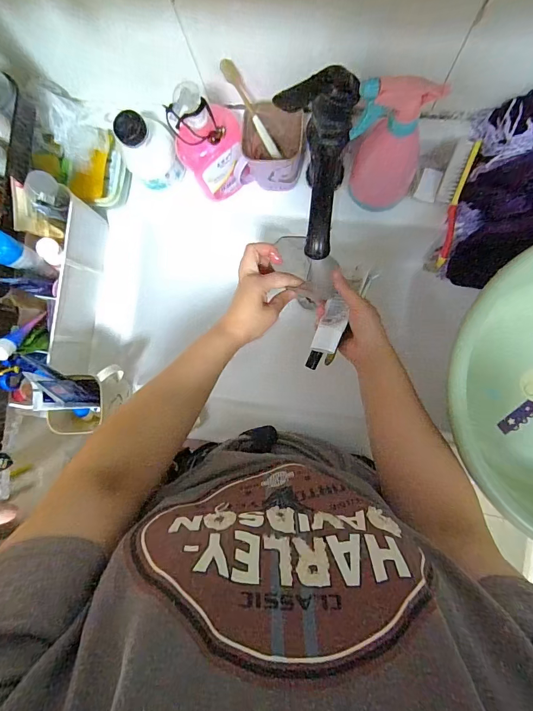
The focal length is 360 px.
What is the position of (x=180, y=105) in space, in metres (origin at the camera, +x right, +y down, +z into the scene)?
(-0.093, -0.269, 0.390)

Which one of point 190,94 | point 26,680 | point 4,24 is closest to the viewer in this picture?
point 26,680

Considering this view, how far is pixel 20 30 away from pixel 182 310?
40.6 cm

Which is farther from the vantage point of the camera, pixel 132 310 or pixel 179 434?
pixel 132 310

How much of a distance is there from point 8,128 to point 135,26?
0.21m

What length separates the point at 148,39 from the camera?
0.48 metres

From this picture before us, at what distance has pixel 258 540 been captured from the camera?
0.806ft

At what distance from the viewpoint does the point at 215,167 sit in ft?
1.56

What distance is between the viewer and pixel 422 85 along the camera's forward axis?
352 millimetres

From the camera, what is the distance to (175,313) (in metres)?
0.63

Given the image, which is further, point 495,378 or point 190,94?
point 495,378

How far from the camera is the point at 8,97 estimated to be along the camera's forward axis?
43.5 centimetres

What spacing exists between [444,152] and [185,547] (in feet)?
1.82

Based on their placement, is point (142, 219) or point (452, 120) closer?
point (452, 120)

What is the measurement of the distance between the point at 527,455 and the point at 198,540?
475 mm

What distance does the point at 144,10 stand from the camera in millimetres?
460

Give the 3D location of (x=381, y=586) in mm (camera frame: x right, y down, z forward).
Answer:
(69, 139, 217)

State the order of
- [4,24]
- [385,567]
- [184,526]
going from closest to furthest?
[385,567] < [184,526] < [4,24]

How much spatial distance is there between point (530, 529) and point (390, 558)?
0.811ft

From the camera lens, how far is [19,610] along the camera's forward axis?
0.19 metres

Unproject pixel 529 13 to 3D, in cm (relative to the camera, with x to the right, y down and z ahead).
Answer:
(26.4, -34.3, 36.3)

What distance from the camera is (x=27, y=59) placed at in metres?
0.48

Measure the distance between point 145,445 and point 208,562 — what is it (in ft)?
0.59
